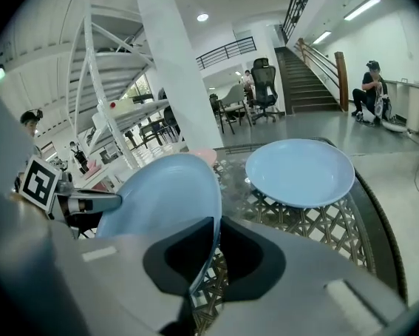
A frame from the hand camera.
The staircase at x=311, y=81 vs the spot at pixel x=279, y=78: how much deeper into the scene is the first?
about 23.6 cm

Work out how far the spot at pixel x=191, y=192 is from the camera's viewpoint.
about 14.7 cm

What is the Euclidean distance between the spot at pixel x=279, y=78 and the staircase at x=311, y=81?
about 150.5 cm

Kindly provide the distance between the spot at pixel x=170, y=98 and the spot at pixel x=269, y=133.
about 134.8 cm

